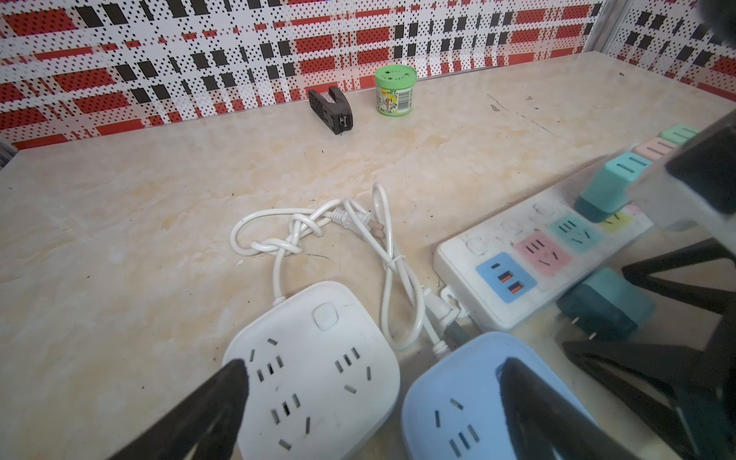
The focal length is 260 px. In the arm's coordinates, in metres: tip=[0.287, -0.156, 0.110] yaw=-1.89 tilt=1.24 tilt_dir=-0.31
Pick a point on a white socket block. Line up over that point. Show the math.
White socket block: pixel (319, 358)
Spot straight below the gripper: (376, 419)
Offset right in the picture ≈ -0.036 m
Offset up in the picture ≈ 0.030 m
Picture right, in the arm's axes = (cos(yaw), sin(yaw)) = (cos(-1.89), sin(-1.89)) = (-0.314, -0.949)
Picture up, in the arm's axes = (-sin(yaw), cos(yaw)) = (0.949, -0.314)
Move = offset right * picture right + offset up * picture up = -0.036 * (-0.314, -0.949) + 0.030 * (0.949, -0.314) = (0.040, 0.025) m
New position = tip + move = (0.287, -0.156) + (0.040, 0.025) = (0.327, -0.131) m
Distance to move = sqrt(0.040^2 + 0.025^2) = 0.047 m
Lined up before the move (within 0.02 m)? 0.047 >= 0.02, so no
